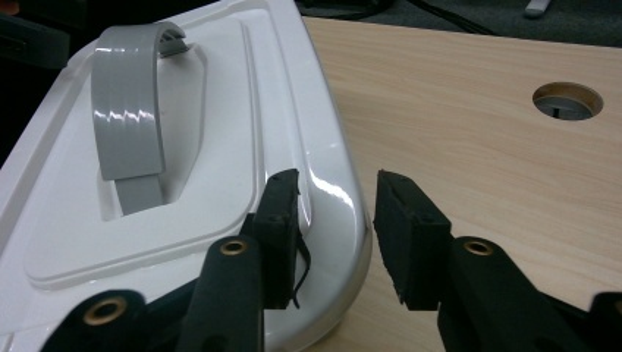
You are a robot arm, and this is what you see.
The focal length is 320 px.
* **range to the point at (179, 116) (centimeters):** 17.7
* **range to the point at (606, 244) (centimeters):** 20.2
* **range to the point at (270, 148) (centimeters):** 14.8
